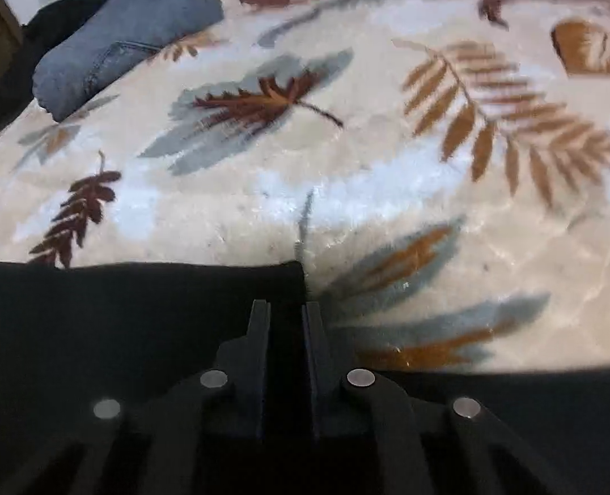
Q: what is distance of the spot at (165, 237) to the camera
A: It's 7.0 inches away.
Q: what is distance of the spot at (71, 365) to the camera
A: It's 4.8 inches away.
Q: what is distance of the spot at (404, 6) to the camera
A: It's 10.9 inches away.
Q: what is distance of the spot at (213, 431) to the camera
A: It's 2.6 inches away.
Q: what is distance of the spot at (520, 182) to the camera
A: It's 5.6 inches away.
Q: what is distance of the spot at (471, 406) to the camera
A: It's 2.8 inches away.
